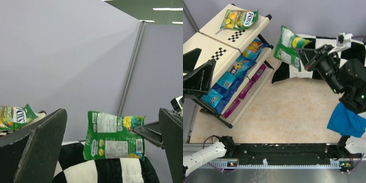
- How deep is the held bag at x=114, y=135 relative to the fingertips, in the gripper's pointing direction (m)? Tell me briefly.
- About 0.111 m.
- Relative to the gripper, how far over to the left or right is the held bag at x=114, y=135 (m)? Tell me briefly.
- Should be 0.004 m to the right.
